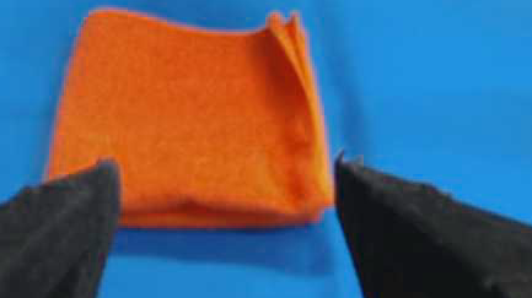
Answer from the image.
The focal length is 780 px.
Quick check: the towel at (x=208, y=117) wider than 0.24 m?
no
